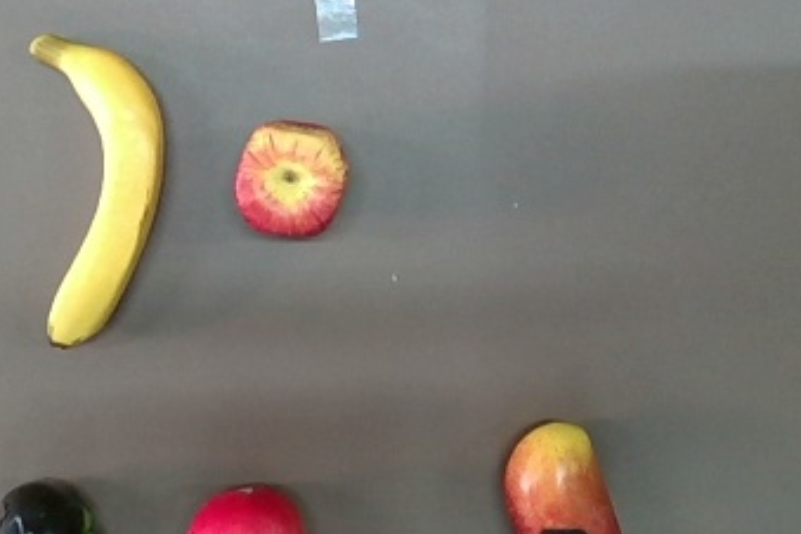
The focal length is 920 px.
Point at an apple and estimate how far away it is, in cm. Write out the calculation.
Pixel: (554, 480)
Edge pixels: (512, 520), (606, 490)
Apparent span = √((606 − 512)² + (520 − 490)²) = 99 px
Physical span ≈ 6.0 cm
Depth = focal length × physical span / apparent span = 920 × 6.0 / 99 = 55.8 cm
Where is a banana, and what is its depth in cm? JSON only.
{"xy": [107, 81], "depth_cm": 54.7}
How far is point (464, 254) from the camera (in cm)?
58.5
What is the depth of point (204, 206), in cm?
58.2
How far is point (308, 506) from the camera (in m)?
0.602
